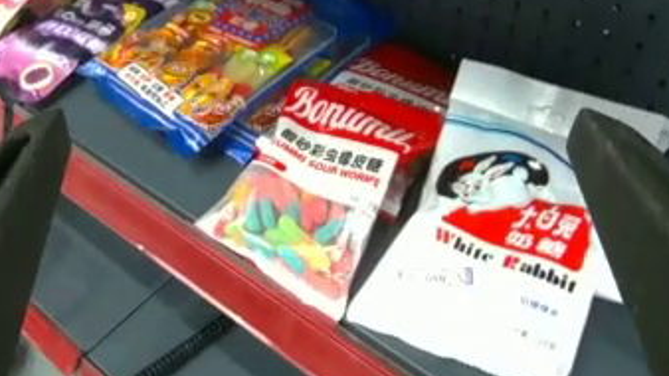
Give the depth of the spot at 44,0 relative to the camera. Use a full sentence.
The distance between the lens and the spot at 44,0 is 65.7 cm.
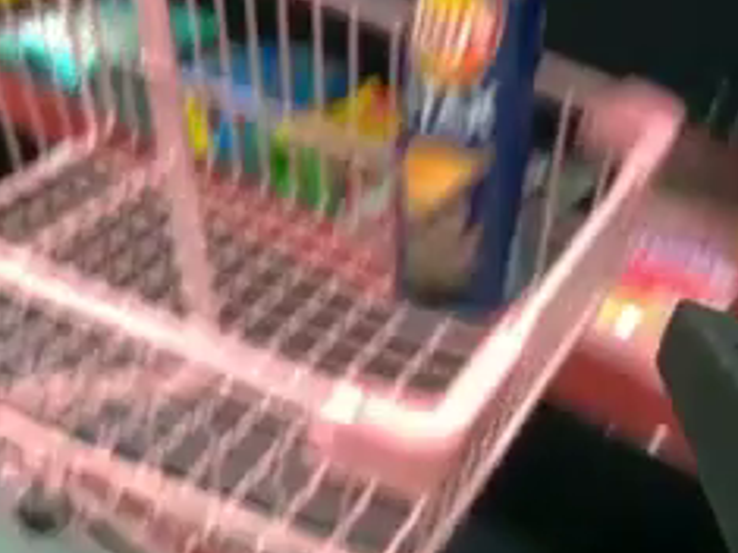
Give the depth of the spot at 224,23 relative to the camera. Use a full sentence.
The distance between the lens and the spot at 224,23 is 105.8 cm.
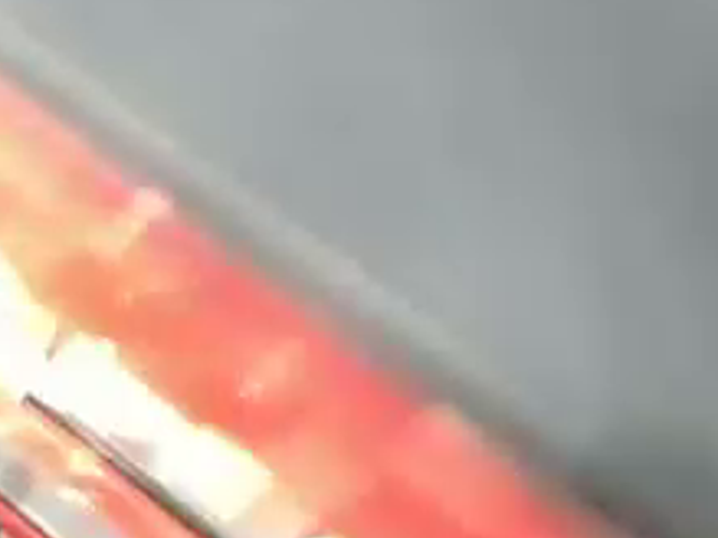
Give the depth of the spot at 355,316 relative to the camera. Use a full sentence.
The distance between the lens and the spot at 355,316 is 18.4 cm.
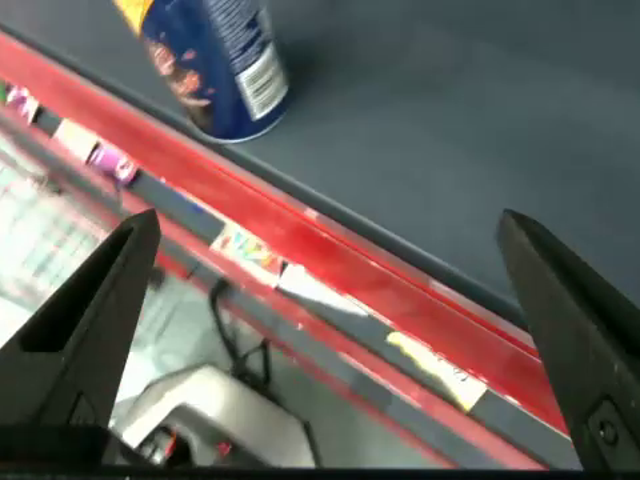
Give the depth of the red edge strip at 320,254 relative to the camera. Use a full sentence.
The distance between the lens and the red edge strip at 320,254 is 23.1 cm.
